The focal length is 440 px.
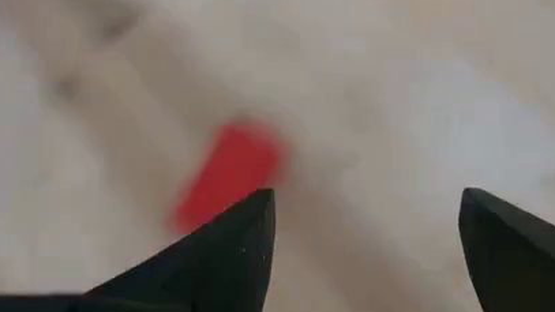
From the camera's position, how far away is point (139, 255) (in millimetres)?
246

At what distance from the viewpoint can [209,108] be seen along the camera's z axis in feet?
0.820

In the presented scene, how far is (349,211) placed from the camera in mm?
214

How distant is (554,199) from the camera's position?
0.605 feet

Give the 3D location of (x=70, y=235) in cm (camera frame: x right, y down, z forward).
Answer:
(-11.5, 4.4, 26.2)

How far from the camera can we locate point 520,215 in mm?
84

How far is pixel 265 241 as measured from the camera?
0.093 m

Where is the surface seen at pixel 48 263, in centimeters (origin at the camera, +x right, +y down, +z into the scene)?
(-12.6, 5.9, 26.3)

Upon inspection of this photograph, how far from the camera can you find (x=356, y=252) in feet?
0.686

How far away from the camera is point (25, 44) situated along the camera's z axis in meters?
0.304

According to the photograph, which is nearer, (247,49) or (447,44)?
(447,44)

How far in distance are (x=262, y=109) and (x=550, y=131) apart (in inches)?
5.61

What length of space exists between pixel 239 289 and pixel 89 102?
0.232 m

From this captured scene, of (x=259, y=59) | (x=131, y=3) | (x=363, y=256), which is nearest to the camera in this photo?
(x=363, y=256)

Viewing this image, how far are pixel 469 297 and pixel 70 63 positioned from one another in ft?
0.869

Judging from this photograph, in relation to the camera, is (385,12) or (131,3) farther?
(131,3)

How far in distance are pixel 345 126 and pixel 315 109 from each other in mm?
19

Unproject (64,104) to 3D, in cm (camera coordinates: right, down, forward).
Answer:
(-12.9, -3.2, 28.3)

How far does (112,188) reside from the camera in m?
0.259

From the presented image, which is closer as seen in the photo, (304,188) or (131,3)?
(304,188)

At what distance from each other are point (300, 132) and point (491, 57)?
4.03 inches

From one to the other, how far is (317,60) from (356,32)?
0.026 meters

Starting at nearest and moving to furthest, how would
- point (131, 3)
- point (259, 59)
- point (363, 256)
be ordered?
1. point (363, 256)
2. point (259, 59)
3. point (131, 3)
